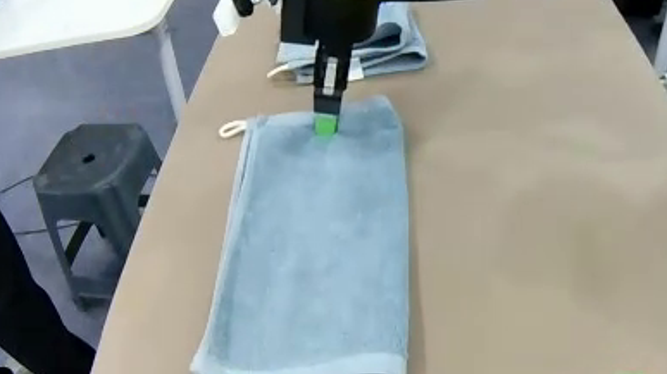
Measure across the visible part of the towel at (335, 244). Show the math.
Actual span ≈ 16.9 cm
Endpoints: (225, 243), (409, 246)
Span in pixels = √((409 - 225)² + (246 - 243)²) = 184 px
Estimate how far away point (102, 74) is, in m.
2.408
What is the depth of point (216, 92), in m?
0.739
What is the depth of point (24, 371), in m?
1.292
